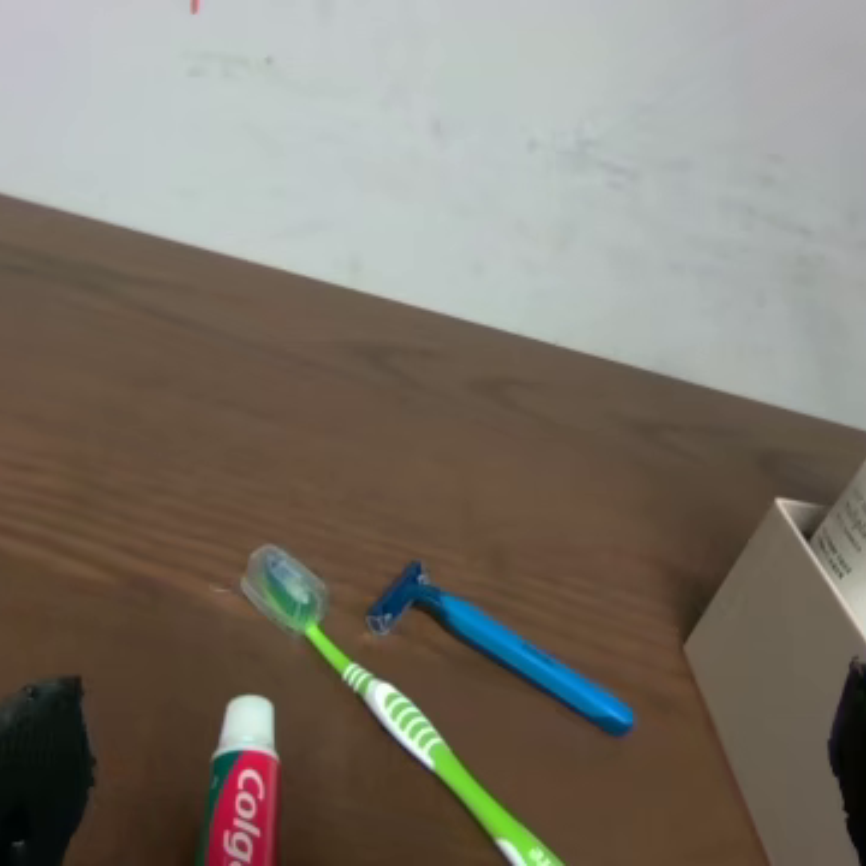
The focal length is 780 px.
- If the red toothpaste tube were knocked straight sideways toward the closer of the photo's left and right edges, which edge would it head for, left or right?
- left
- When the gripper slides sideways to push the red toothpaste tube, which side of the gripper trails, right or left, from the camera's view?
- right
